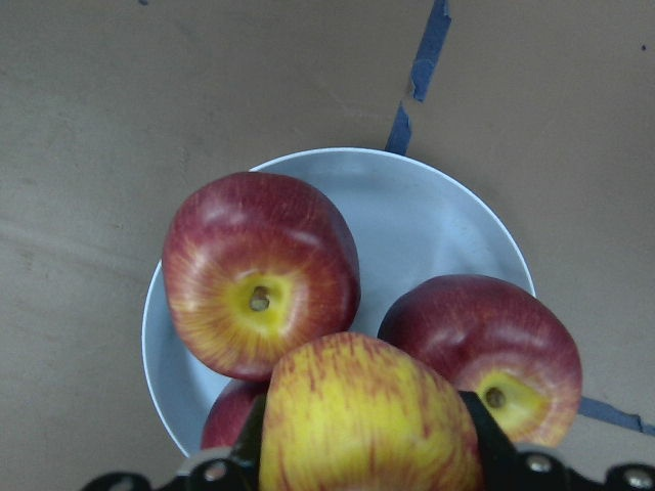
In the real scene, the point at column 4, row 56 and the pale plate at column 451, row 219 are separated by 21.2 centimeters, point to point.
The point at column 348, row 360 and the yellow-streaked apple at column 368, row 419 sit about 1.7 centimeters from each other.
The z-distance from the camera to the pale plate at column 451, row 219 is 21.4 centimeters.
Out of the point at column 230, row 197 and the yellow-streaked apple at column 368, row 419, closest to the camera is the yellow-streaked apple at column 368, row 419.
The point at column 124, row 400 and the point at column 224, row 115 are 15.2 centimeters apart.
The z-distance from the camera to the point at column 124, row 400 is 24.2 centimeters.
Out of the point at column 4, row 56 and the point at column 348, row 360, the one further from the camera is the point at column 4, row 56.
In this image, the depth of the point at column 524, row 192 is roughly 22.5 centimeters.
